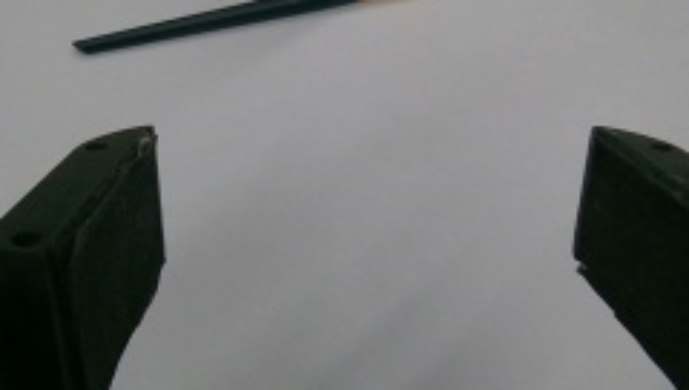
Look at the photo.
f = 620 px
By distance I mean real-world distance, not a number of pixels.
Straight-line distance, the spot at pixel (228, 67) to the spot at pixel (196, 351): 10.2 cm.
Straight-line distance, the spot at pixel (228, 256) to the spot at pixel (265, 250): 1.1 cm.
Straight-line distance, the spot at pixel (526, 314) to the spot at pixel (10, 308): 15.0 cm.
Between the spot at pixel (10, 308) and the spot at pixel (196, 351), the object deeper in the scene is the spot at pixel (196, 351).
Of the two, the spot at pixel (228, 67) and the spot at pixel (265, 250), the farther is the spot at pixel (228, 67).
